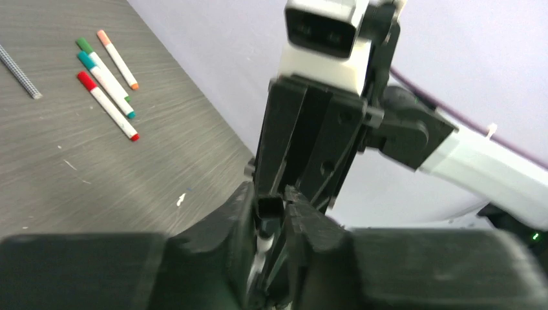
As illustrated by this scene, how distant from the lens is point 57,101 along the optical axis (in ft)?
1.15

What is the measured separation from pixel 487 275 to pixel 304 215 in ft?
0.23

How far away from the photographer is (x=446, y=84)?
559 millimetres

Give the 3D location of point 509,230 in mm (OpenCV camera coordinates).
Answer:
(298, 94, 349)

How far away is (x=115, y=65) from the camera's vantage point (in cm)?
47.2

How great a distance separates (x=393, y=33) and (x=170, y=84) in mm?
464

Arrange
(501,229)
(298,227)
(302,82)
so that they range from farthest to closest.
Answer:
(501,229), (302,82), (298,227)

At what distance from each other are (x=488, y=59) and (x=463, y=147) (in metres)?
0.39

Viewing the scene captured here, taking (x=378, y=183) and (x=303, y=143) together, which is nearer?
(x=303, y=143)

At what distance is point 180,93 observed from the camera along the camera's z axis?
0.58 meters

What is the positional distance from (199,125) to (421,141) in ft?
1.42

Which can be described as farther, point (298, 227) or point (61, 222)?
point (61, 222)

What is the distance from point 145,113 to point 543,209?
550mm

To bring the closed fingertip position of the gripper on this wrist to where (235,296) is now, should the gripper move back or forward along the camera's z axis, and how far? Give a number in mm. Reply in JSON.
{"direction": "back", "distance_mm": 54}

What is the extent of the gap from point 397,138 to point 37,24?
0.50m

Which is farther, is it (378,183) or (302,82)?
(378,183)

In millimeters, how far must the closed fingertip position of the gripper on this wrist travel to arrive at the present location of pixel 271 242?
37

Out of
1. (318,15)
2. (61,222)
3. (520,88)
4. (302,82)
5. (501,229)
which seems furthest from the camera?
(520,88)

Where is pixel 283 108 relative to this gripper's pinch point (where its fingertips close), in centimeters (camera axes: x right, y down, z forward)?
(0.8, -4.9, 2.8)

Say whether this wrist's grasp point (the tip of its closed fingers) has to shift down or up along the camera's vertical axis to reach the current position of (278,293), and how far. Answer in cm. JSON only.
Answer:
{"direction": "down", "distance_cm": 19.1}

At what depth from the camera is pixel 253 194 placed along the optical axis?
0.14m

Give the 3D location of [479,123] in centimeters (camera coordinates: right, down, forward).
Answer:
(42.4, -7.0, 56.9)

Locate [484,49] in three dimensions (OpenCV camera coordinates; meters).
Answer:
(0.401, -0.204, 0.525)

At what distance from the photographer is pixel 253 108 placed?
66.7 cm

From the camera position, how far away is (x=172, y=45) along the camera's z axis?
652 mm

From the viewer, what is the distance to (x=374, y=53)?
22.9 centimetres

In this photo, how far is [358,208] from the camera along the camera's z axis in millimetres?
700
